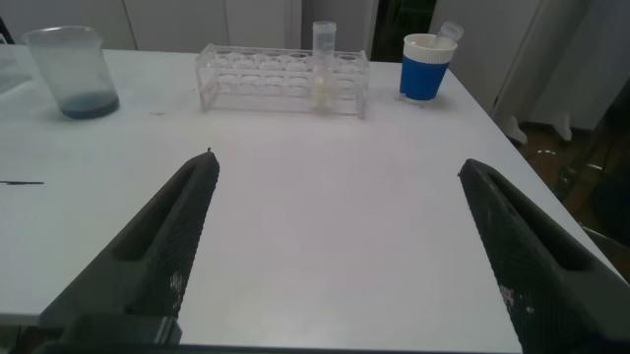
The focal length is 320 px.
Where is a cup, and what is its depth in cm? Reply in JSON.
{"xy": [427, 54], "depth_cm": 45.6}
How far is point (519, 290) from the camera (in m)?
0.083
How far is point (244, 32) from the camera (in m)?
1.220
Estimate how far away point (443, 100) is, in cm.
52.2
